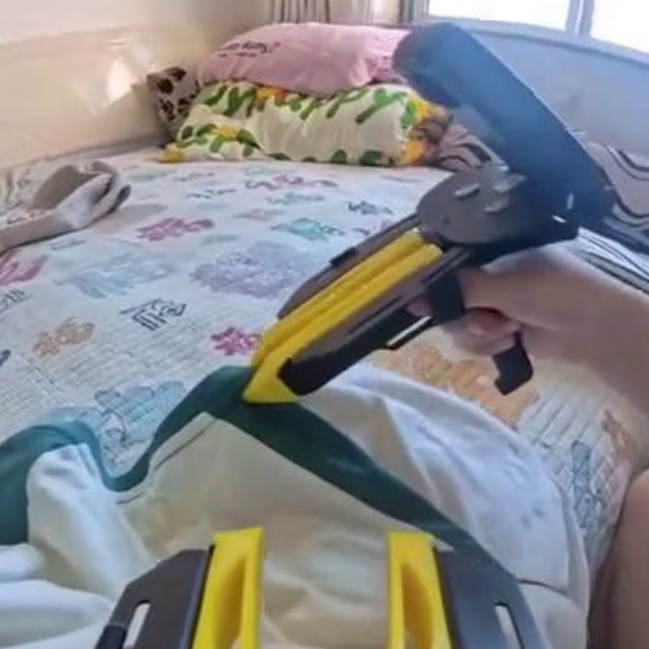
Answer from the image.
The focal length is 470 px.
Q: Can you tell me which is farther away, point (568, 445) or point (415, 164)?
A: Point (415, 164).
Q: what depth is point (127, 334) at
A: Roughly 50.6 centimeters.
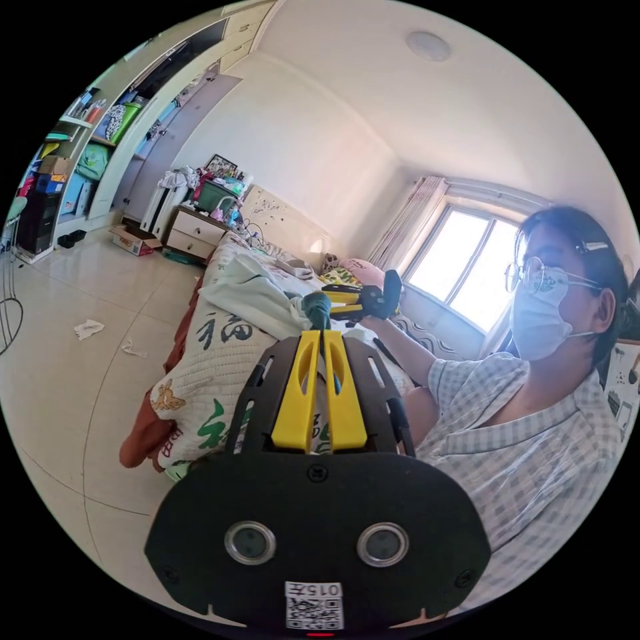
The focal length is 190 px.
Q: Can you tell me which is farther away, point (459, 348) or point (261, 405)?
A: Point (459, 348).
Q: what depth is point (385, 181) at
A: Roughly 260.5 centimeters.
